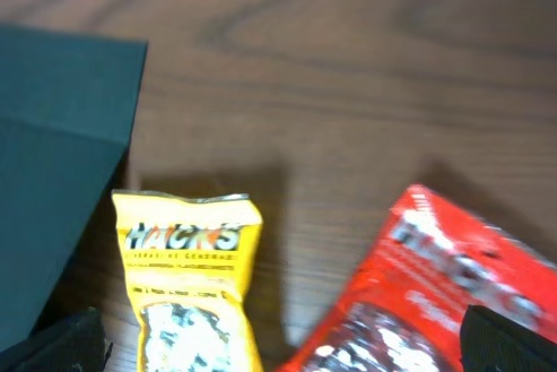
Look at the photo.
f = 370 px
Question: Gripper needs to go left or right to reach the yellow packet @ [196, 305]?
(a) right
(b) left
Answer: b

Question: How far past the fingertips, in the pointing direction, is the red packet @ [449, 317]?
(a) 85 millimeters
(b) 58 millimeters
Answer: a

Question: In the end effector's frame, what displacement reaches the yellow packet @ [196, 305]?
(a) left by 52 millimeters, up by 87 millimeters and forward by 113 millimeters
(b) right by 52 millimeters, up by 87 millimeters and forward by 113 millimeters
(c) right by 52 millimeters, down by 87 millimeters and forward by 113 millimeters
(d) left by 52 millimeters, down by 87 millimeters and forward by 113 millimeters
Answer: d

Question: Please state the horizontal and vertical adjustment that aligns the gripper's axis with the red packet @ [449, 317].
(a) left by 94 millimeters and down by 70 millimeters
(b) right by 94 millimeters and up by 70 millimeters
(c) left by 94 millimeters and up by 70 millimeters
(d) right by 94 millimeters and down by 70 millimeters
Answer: d

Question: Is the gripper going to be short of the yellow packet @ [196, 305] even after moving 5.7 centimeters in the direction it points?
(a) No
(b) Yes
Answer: b

